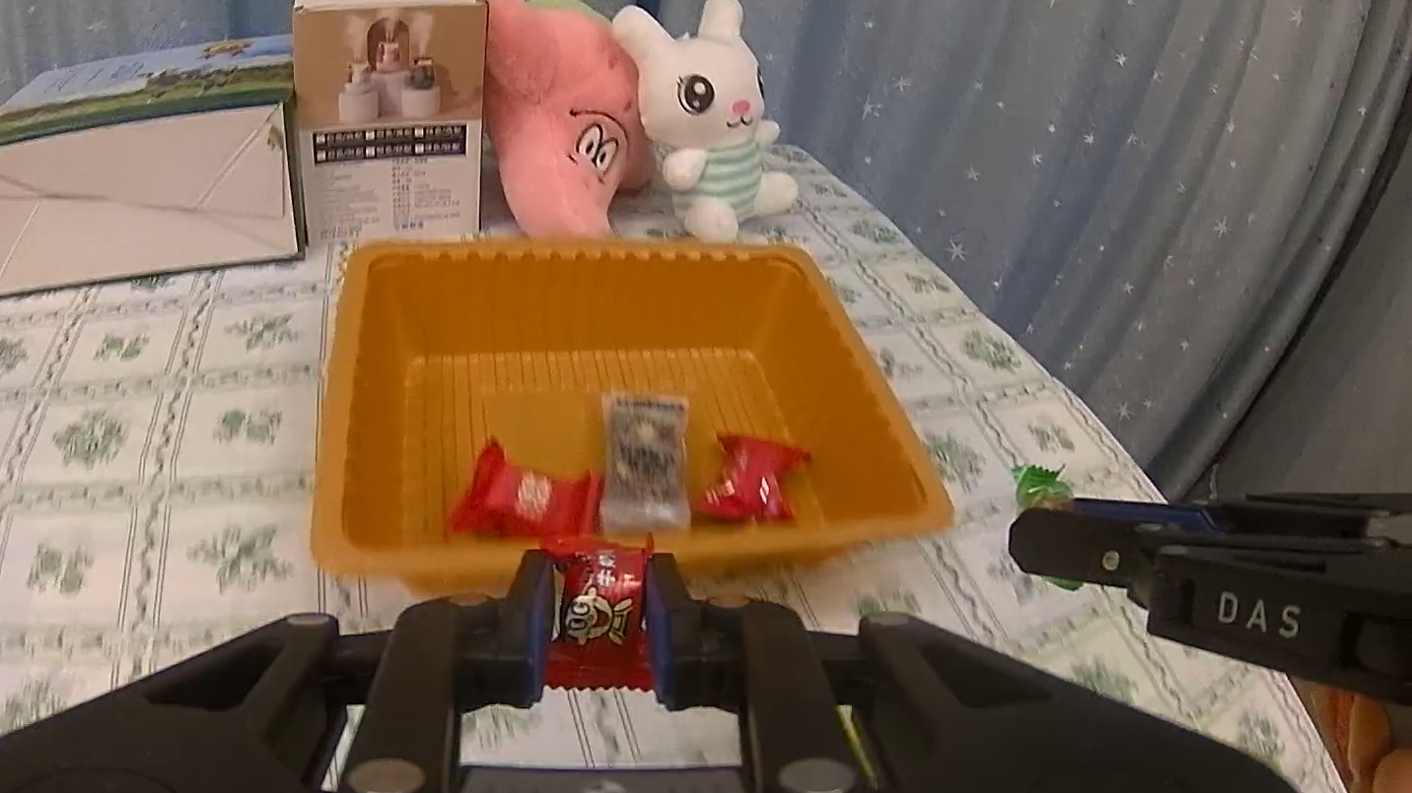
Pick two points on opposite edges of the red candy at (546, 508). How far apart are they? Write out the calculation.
Real size ≈ 5.8 cm
Edge pixels: (469, 484), (594, 524)
Apparent size = sqrt((594 - 469)^2 + (524 - 484)^2) = 131 px
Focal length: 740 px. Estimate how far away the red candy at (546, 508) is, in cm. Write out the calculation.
Depth = focal length * real size / apparent size = 740 * 5.8 / 131 = 32.8 cm
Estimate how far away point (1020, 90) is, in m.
0.737
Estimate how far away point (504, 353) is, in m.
0.428
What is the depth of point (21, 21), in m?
0.601
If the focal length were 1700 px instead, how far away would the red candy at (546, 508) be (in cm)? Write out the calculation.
Depth = focal length * real size / apparent size = 1700 * 5.8 / 131 = 75.3 cm
